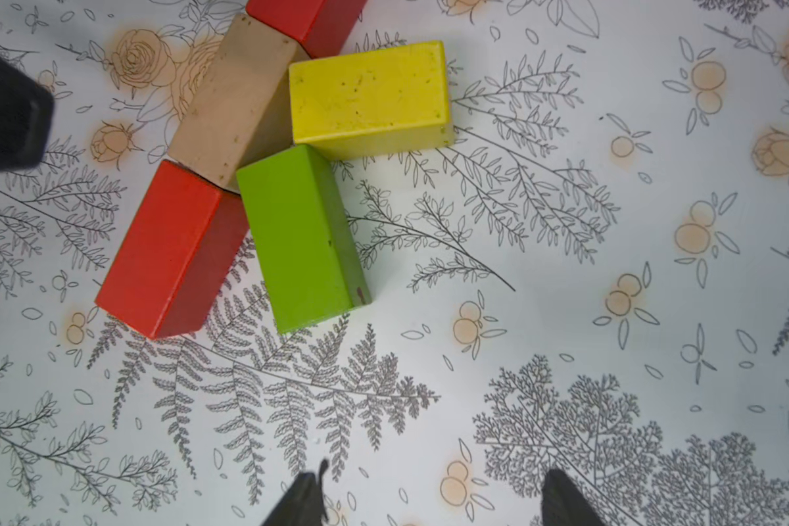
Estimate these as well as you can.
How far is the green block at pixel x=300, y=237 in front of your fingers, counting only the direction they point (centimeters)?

8.5 centimeters

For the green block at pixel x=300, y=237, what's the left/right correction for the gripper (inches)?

1.9 inches left

